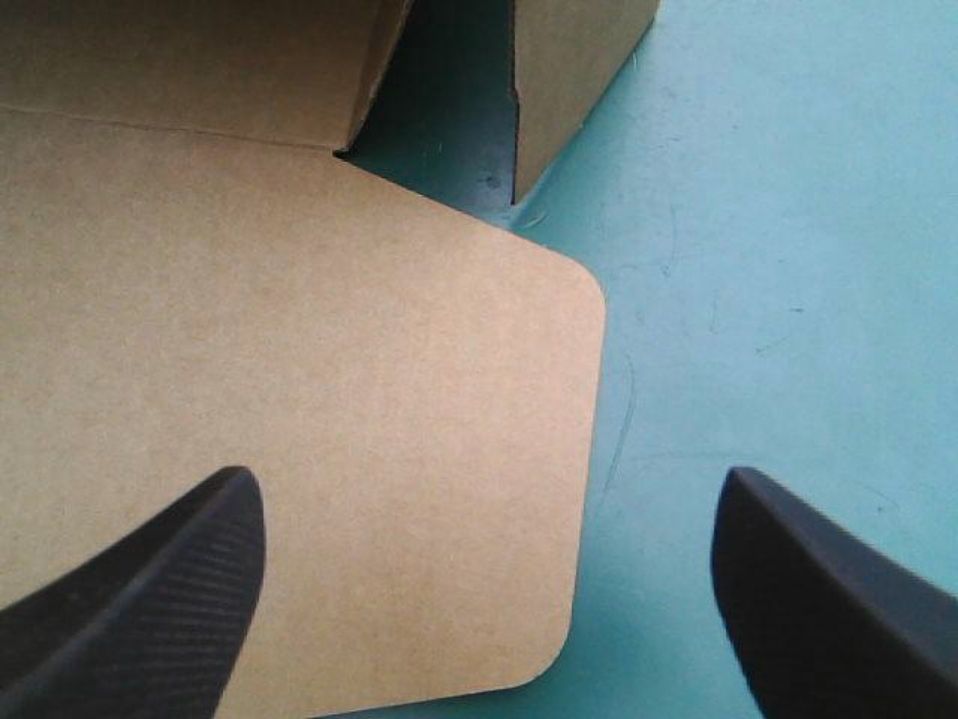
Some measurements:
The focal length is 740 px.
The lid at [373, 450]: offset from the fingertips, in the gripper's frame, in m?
left by 0.03 m / down by 0.04 m / forward by 0.09 m

